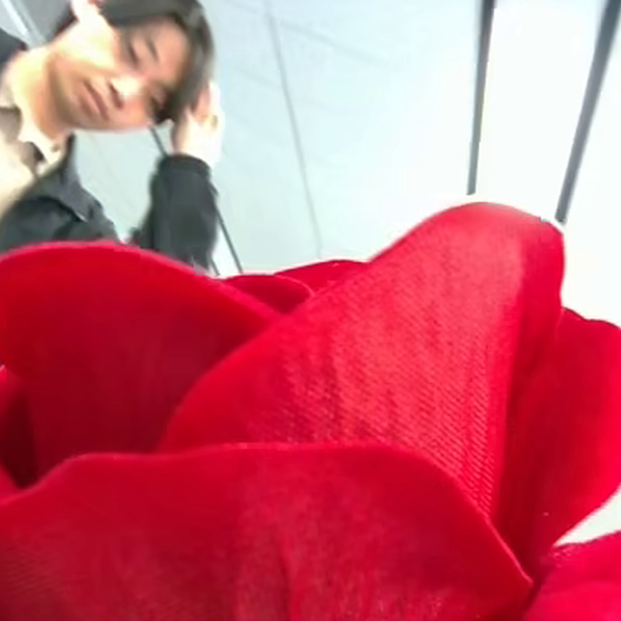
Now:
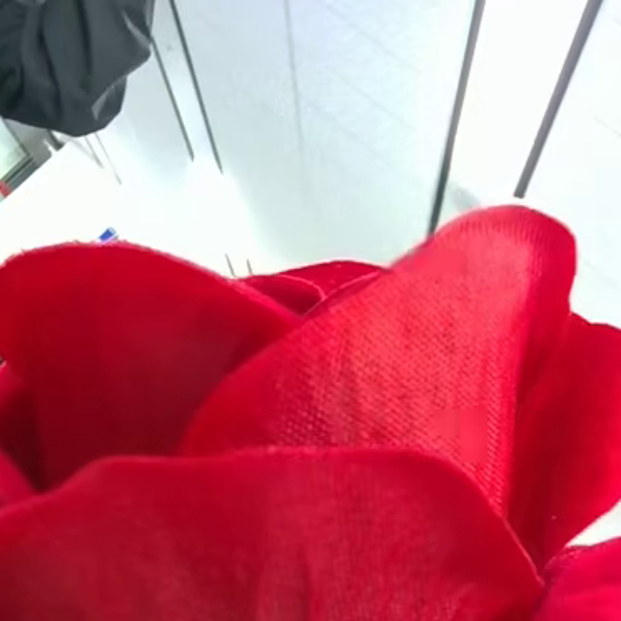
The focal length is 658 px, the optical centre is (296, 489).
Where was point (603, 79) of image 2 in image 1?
[603, 218]
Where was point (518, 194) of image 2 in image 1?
hidden
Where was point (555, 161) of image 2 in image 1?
[571, 289]
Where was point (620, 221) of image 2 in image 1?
out of view
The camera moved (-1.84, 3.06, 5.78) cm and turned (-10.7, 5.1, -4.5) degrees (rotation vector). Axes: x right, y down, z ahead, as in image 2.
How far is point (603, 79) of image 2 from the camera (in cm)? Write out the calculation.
In image 1: (603, 218)
Lens distortion: too large to triangulate
Depth ≈ 173.0 cm
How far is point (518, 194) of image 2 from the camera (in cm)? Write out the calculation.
In image 1: hidden, so can't triangulate
Depth ≈ 233.0 cm
